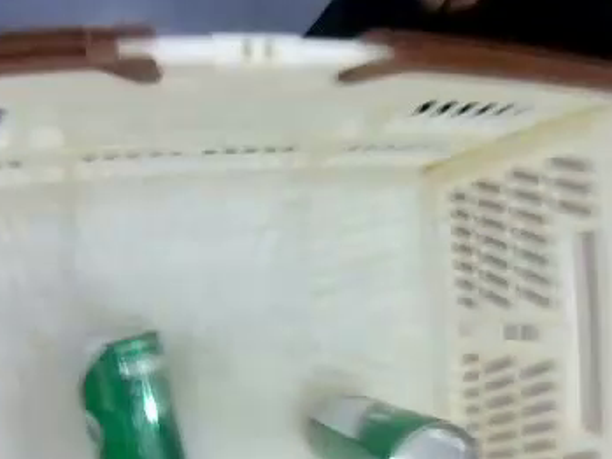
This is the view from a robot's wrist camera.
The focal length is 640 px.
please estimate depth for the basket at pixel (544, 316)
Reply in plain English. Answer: The camera sees the basket at pixel (544, 316) at a depth of 34.4 cm.
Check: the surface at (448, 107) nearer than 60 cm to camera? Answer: Yes
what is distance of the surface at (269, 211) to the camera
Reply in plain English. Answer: From where the picture was taken, the surface at (269, 211) is about 41.0 cm away.
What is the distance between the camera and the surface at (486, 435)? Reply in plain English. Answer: From the lens, the surface at (486, 435) is about 39.3 cm away.
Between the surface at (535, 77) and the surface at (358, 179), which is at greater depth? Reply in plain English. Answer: Of the surface at (535, 77) and the surface at (358, 179), the one sitting further away is the surface at (358, 179).
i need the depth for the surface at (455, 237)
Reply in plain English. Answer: The surface at (455, 237) has a depth from the camera of 42.9 cm.
